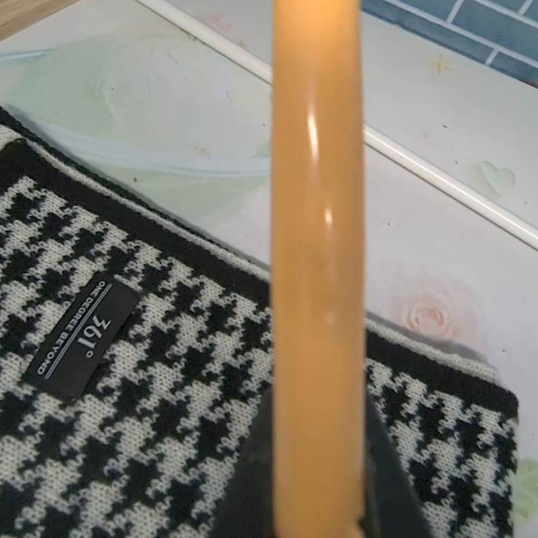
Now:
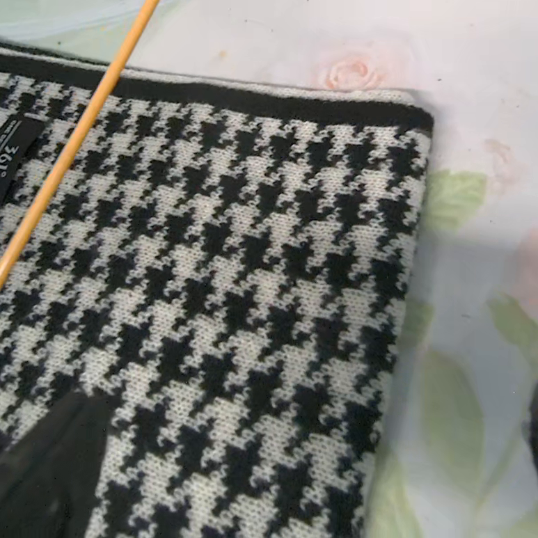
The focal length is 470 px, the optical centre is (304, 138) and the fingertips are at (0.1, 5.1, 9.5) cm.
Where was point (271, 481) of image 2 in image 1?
out of view
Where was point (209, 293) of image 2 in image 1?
out of view
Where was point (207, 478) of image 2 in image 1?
out of view
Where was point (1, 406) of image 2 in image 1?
out of view
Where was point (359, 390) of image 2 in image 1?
out of view
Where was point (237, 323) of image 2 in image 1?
out of view
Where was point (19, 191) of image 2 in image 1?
[104, 380]
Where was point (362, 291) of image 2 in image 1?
out of view
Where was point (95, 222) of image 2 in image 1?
[195, 447]
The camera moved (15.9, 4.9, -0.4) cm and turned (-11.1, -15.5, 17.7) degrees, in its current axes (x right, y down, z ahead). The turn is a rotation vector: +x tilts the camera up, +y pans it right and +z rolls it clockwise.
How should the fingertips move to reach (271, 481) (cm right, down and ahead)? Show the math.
Same point in image 1: out of view, so can't triangulate
Depth ≈ 18.1 cm
Right of the camera ≈ -1.3 cm
Down from the camera ≈ 12.3 cm
From the fingertips = (right, down, depth) - fingertips = (-1.3, 12.3, 18.1) - (0.1, 5.1, 9.5) = (-1.4, 7.2, 8.6) cm
Would closing now pinch that exact spot? no
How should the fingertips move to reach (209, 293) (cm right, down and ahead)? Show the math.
Same point in image 1: out of view, so can't triangulate
Depth ≈ 22.0 cm
Right of the camera ≈ -4.5 cm
Down from the camera ≈ 6.8 cm
From the fingertips = (right, down, depth) - fingertips = (-4.5, 6.8, 22.0) - (0.1, 5.1, 9.5) = (-4.6, 1.7, 12.5) cm
Would closing now pinch that exact spot? no
